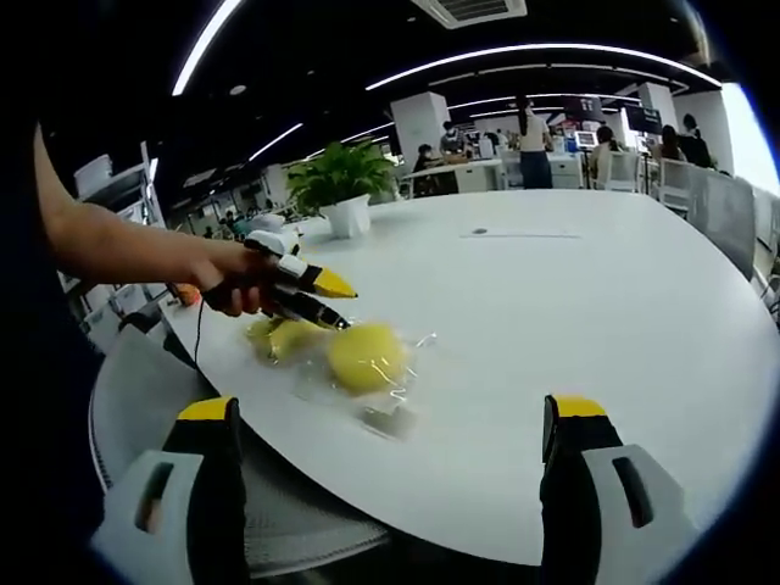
the potted plant at pixel [334, 183] or the yellow silicone block at pixel [367, 356] farther away	the potted plant
grip width for the yellow silicone block at pixel [367, 356]	7.8 centimeters
